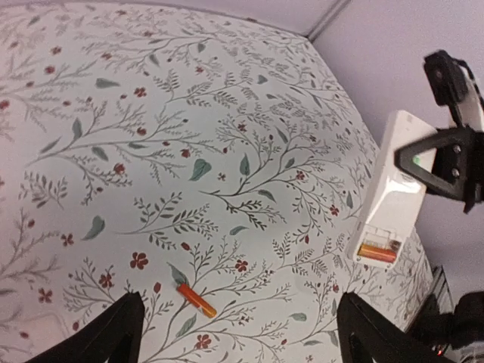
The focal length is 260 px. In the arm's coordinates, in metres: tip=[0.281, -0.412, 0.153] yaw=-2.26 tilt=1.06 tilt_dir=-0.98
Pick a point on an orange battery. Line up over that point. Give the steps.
Orange battery: pixel (190, 295)
Going straight down, the gripper lands at: (166, 313)
Gap right in the picture ≈ 0.021 m
Gap up in the picture ≈ 0.019 m
Picture right, in the arm's axes = (cos(yaw), sin(yaw)) = (cos(-2.26), sin(-2.26)) = (-0.636, -0.772)
Picture up, in the arm's axes = (-sin(yaw), cos(yaw)) = (0.772, -0.636)
Move = gap right × picture right + gap up × picture up = 0.021 × (-0.636, -0.772) + 0.019 × (0.772, -0.636) = (0.001, -0.028) m
Target = tip + move = (0.281, -0.412) + (0.001, -0.028) = (0.282, -0.440) m
Length of the move = √(0.001² + (-0.028)²) = 0.028 m
Already lined up (within 0.02 m)? 0.028 ≥ 0.02, so no
